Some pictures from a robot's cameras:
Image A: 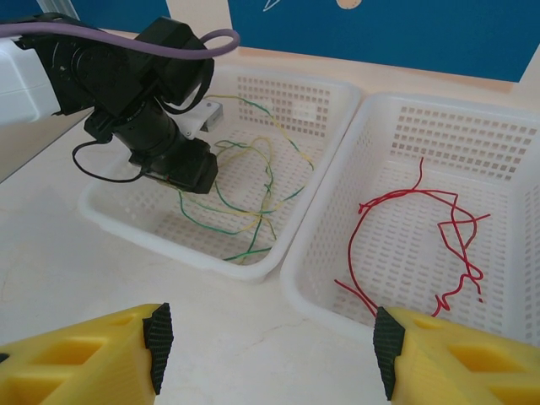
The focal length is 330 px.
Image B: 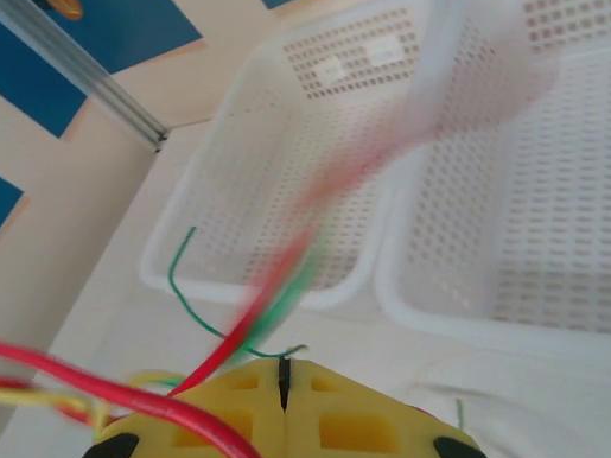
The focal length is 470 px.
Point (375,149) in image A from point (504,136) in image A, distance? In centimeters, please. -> about 16.2 cm
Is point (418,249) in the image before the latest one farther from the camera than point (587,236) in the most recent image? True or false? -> true
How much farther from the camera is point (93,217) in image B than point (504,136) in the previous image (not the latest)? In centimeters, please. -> 38.2 cm
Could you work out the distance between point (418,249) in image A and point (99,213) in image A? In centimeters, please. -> about 38.4 cm
